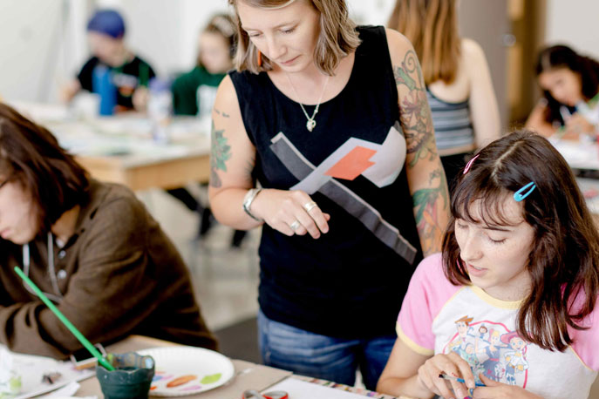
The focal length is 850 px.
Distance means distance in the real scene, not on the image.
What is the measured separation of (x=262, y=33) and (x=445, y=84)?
120 centimetres

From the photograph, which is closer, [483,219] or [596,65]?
[483,219]

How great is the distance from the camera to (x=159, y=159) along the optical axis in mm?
3419

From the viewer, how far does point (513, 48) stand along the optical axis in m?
8.47

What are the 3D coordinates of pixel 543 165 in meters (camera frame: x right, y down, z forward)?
(0.38, -0.05, 1.33)

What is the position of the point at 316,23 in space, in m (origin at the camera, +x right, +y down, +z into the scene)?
(0.03, -0.31, 1.46)

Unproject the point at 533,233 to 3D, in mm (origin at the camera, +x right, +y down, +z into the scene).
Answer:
(367, 52, 1343)

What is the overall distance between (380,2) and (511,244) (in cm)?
479

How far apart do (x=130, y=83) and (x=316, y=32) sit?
3.33 m

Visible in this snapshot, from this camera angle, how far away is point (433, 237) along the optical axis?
165 centimetres

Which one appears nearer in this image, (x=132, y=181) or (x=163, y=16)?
(x=132, y=181)

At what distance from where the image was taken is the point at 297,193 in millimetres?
1434

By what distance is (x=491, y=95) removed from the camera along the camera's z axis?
102 inches

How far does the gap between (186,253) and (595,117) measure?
89.5 inches

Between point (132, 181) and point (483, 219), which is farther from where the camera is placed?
point (132, 181)

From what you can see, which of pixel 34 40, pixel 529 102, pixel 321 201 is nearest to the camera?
pixel 321 201

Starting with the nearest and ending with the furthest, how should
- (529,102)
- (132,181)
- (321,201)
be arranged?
(321,201) < (132,181) < (529,102)

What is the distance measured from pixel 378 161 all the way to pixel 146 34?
6.06m

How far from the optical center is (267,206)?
150 cm

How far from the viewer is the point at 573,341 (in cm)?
138

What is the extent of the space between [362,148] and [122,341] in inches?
25.3

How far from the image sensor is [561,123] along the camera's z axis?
3.67 meters

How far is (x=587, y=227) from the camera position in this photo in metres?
1.37
